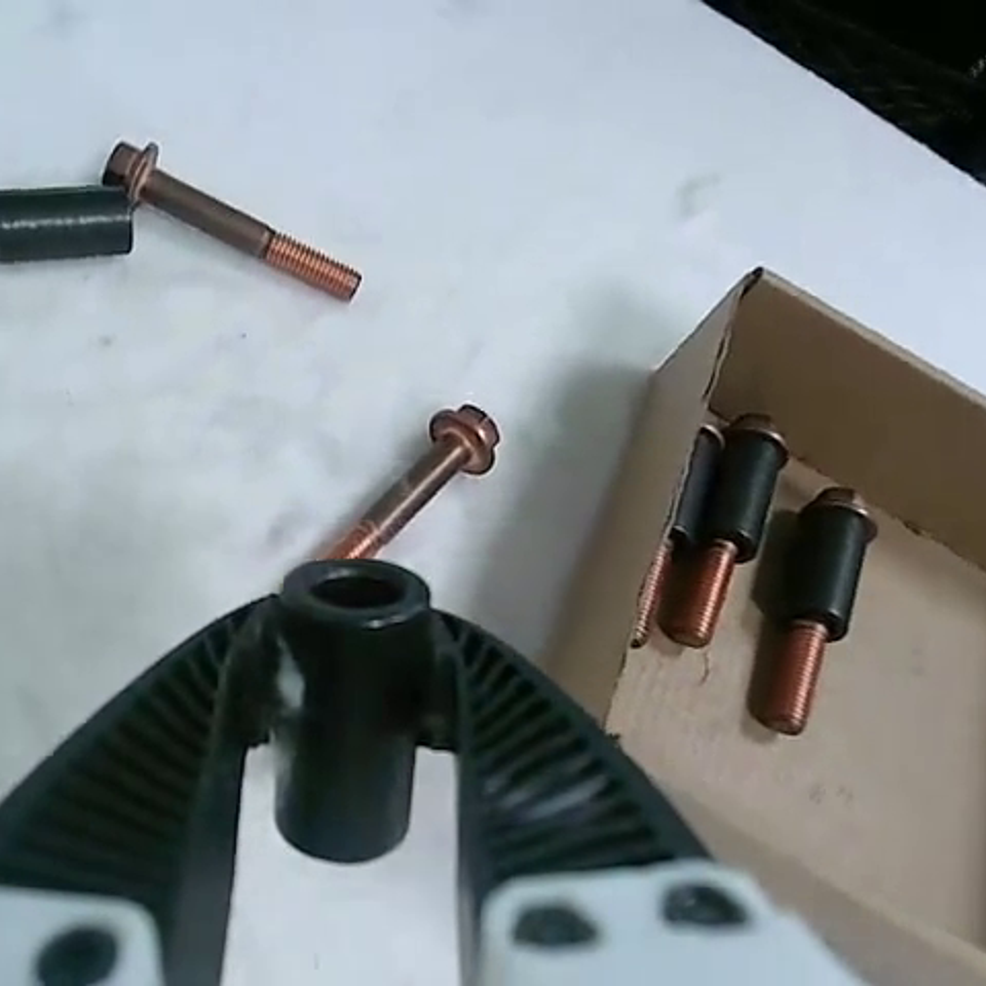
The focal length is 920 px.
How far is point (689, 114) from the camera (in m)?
0.36
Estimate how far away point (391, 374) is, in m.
0.26
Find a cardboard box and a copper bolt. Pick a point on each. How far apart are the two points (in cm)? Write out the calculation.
Cardboard box: at (904, 795), depth ~ 24.3 cm
Copper bolt: at (132, 169), depth ~ 25.2 cm
Offset across the image ~ 26.3 cm
Depth offset = 25.2 - 24.3 = 0.9 cm
Total distance = sqrt(offset across the image**2 + depth offset**2) = sqrt(26.3**2 + 0.9**2) = 26.3 cm
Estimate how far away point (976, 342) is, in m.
0.34
